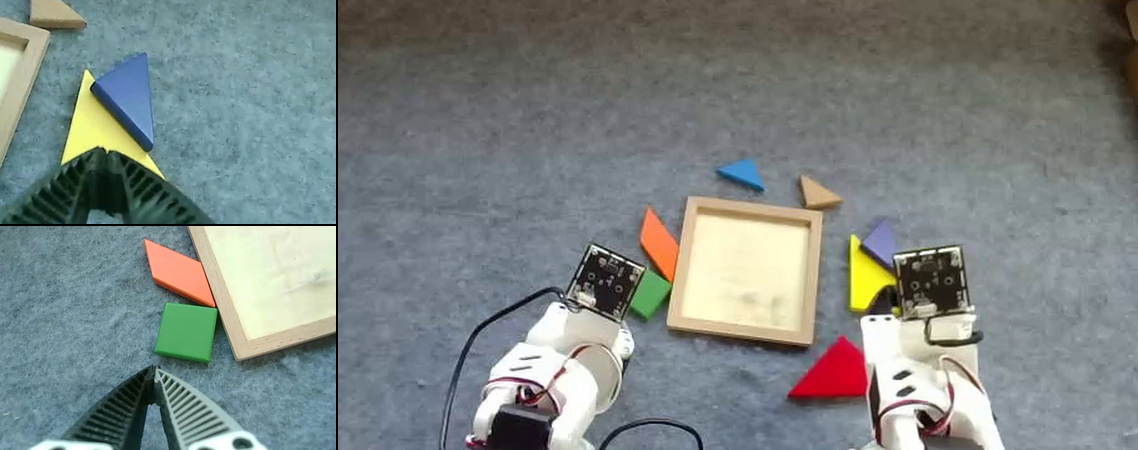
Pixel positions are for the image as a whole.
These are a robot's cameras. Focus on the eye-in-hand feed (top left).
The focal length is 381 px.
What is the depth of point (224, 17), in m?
0.272
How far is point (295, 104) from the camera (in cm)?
24.9
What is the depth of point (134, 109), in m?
0.210
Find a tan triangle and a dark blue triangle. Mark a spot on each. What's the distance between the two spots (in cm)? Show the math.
Tan triangle: pixel (51, 9), depth: about 23.4 cm
Dark blue triangle: pixel (129, 97), depth: about 21.3 cm
Offset across the image: about 7.1 cm
Depth offset = 23.4 - 21.3 = 2.1 cm
Straight-line distance = sqrt(offset across the image^2 + depth offset^2) = sqrt(7.1^2 + 2.1^2) = 7.4 cm
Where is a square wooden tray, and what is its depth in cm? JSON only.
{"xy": [13, 101], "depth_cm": 20.4}
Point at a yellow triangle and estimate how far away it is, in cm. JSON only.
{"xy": [94, 128], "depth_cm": 20.8}
